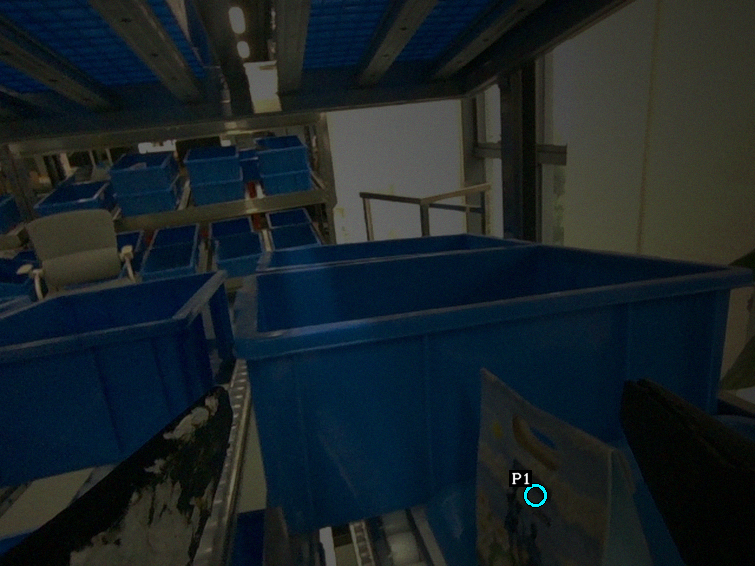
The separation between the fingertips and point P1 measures 20.2 centimetres.
